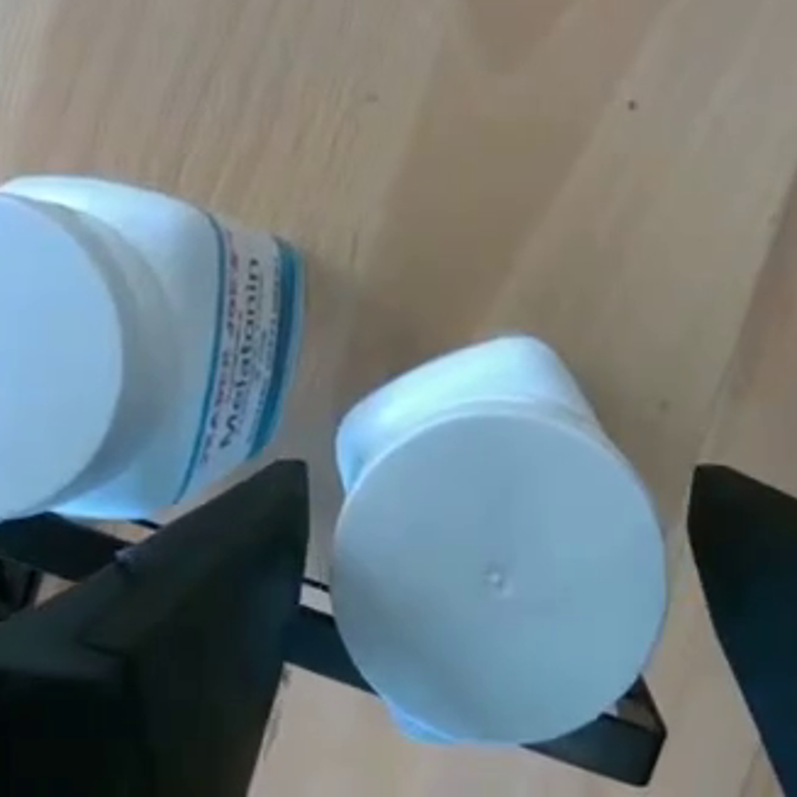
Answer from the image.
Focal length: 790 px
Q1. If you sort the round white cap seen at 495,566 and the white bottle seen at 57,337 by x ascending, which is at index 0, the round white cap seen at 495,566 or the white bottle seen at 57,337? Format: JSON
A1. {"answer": "the white bottle"}

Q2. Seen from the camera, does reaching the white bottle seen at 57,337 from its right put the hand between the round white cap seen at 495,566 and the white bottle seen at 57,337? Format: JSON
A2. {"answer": "yes"}

